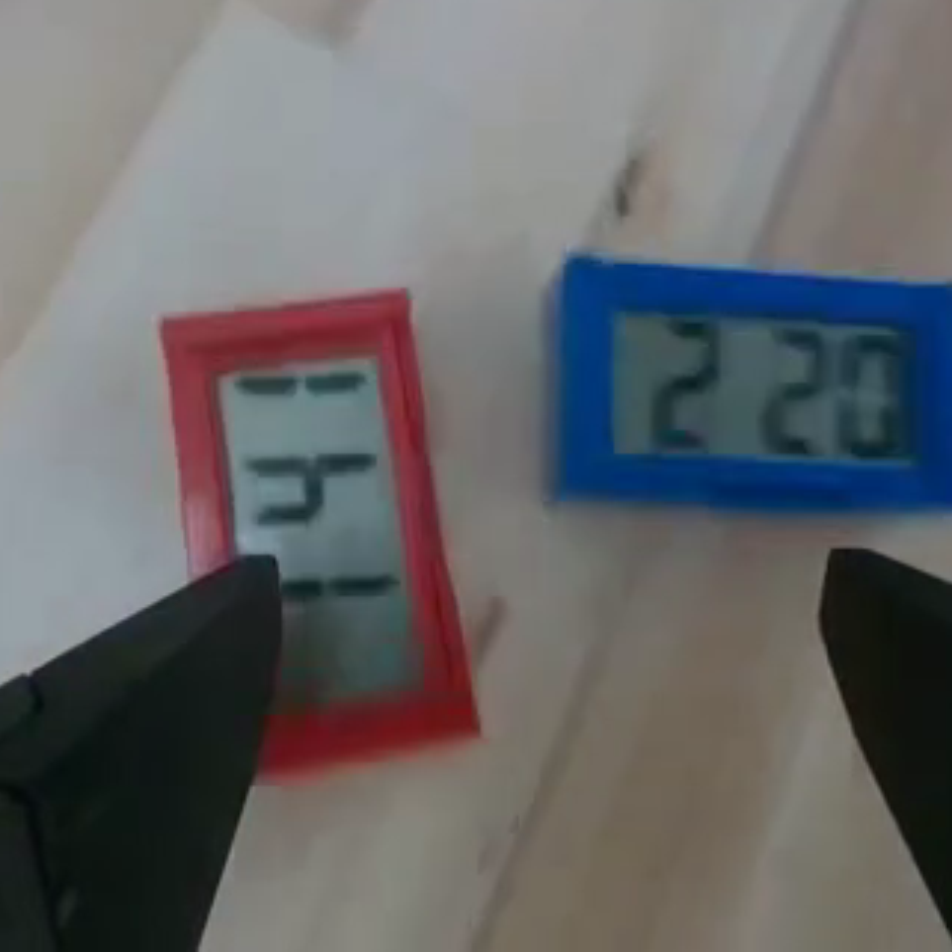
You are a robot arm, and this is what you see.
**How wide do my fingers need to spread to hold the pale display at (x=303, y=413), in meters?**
Just about 0.023 meters.

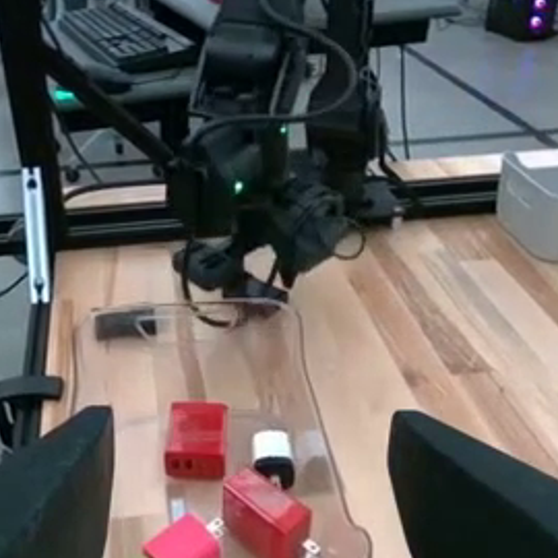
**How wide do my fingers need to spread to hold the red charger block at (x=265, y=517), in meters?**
Just about 0.062 meters.

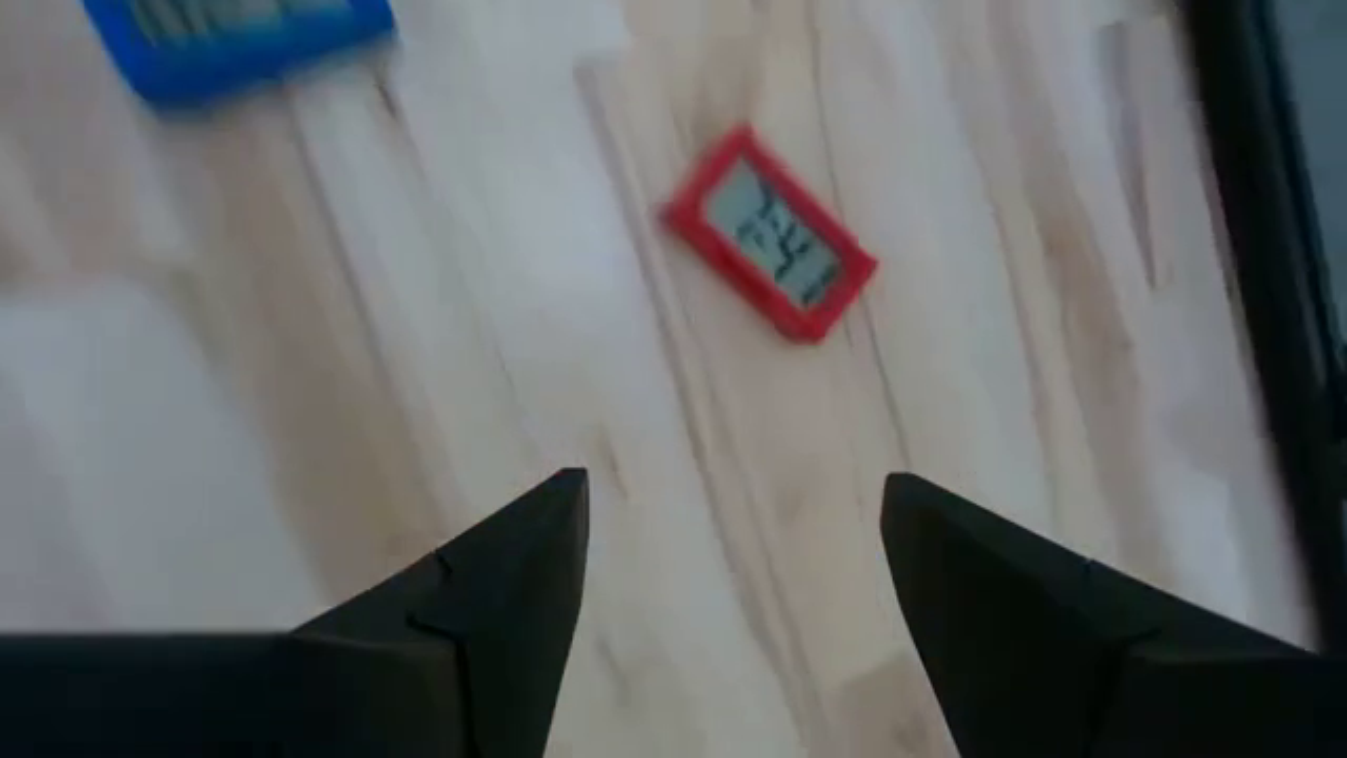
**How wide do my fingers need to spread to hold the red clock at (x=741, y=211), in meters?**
Just about 0.035 meters.

